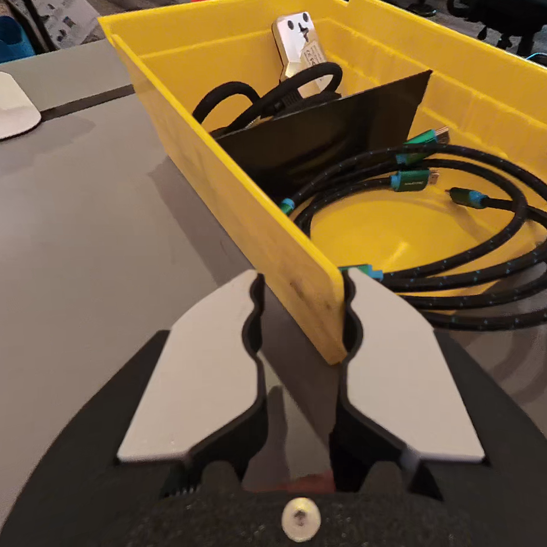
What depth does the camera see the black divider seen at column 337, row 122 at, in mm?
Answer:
Around 241 mm.
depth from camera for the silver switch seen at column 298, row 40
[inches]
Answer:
Around 11.8 in.
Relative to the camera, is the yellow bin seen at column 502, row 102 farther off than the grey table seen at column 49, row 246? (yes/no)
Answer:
No.
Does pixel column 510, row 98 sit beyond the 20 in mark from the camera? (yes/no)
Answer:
No.
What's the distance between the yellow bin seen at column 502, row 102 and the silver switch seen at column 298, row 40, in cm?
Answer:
Around 18.1 cm.
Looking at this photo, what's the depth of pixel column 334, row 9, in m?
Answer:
Around 0.314 m.
